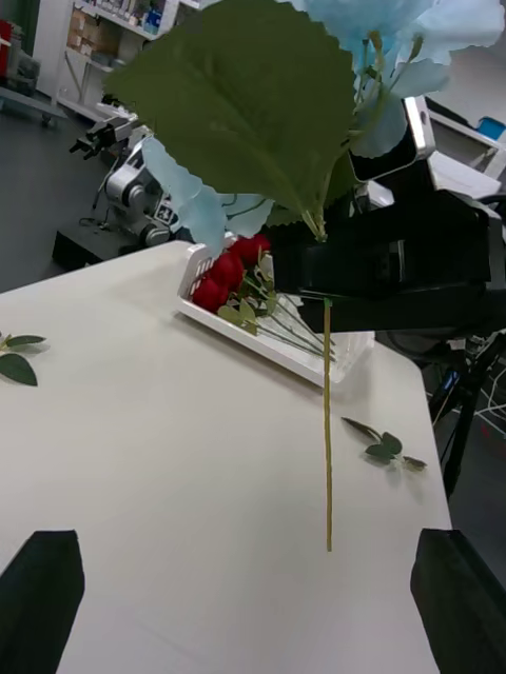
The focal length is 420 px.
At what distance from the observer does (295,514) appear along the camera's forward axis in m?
0.479

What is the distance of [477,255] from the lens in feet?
0.636

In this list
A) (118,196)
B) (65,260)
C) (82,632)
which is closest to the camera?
(82,632)

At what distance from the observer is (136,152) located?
2.111 meters

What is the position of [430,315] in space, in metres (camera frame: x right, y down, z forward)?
(0.091, -0.011, 0.209)

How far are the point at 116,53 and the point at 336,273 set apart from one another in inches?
272.44

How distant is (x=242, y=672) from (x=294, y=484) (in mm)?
223

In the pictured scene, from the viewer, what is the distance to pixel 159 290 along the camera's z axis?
2.705ft

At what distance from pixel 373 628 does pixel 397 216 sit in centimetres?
39.5

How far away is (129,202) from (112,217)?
52.6 cm

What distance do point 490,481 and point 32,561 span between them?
108.91 inches

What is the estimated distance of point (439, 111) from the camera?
16.667 feet

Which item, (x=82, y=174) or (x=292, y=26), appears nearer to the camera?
(x=292, y=26)

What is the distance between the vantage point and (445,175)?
252.5cm

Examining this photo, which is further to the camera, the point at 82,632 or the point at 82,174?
the point at 82,174

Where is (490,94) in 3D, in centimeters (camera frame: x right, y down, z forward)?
(285.2, -289.7, 485.9)

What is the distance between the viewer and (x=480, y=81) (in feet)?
15.902

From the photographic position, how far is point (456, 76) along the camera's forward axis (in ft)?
16.068

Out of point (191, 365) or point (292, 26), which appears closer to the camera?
point (292, 26)

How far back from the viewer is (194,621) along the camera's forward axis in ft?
1.105

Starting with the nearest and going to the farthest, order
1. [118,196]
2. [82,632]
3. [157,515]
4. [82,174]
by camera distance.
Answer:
[82,632] → [157,515] → [118,196] → [82,174]

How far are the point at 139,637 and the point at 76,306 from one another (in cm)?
47.9

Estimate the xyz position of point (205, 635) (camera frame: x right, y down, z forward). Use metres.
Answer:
(-0.037, 0.242, 0.331)
